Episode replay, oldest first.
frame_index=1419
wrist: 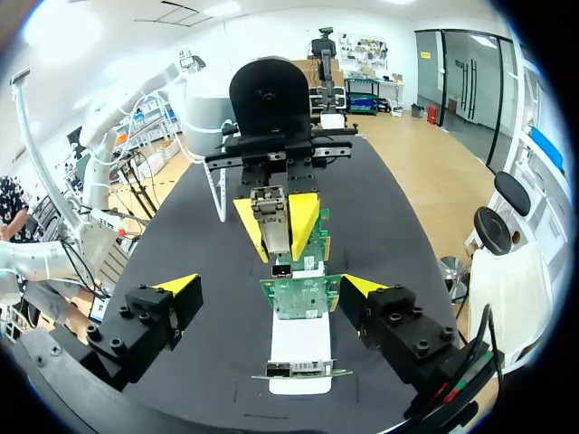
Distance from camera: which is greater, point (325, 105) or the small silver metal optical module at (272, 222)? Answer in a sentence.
Point (325, 105) is deeper.
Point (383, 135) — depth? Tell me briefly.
Roughly 2370 mm from the viewpoint.
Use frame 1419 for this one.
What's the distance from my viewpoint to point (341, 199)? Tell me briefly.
Looks like 412 mm.
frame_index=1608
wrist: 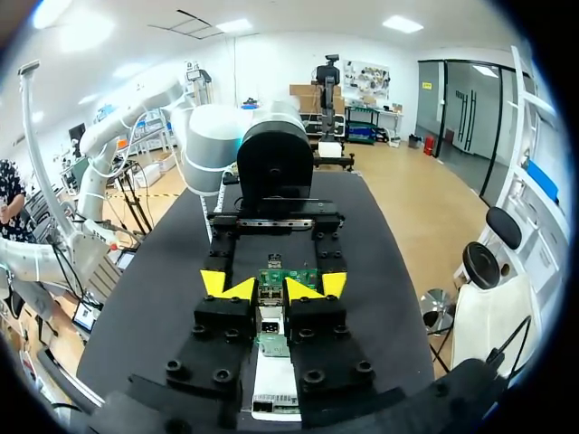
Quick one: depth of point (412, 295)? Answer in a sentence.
I'd say 283 mm.
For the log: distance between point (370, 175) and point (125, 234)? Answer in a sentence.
It comes to 3153 mm.
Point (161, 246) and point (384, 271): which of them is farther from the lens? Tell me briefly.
Point (161, 246).
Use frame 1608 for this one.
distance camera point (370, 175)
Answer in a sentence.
That's 2343 mm.
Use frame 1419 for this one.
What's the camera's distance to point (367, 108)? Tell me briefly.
Maybe 3049 mm.
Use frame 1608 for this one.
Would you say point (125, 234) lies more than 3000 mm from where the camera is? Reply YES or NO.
NO
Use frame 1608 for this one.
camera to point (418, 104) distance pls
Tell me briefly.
3123 mm.
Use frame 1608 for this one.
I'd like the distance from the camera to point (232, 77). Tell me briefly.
Around 2957 mm.
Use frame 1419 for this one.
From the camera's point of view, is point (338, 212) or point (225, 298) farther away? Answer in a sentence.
That's point (338, 212).
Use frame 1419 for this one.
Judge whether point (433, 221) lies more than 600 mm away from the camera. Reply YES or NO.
YES
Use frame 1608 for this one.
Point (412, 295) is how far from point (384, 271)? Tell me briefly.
Looks like 86 mm.
